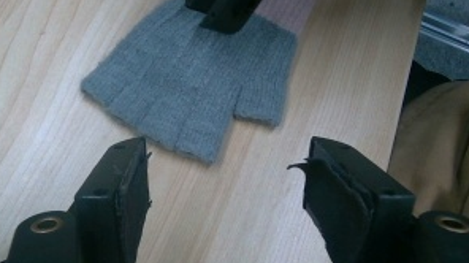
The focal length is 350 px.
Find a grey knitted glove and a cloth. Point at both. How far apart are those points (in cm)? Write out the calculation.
Grey knitted glove: pixel (184, 76), depth ≈ 21.3 cm
Cloth: pixel (466, 146), depth ≈ 21.7 cm
Gap in the image plane ≈ 18.4 cm
Depth gap = 21.7 - 21.3 = 0.4 cm
Straight-line distance = √(gap in the image plane² + depth gap²) = √(18.4² + 0.4²) = 18.4 cm
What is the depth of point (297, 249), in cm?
18.9
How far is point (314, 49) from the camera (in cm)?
23.4
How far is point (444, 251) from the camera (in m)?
0.064
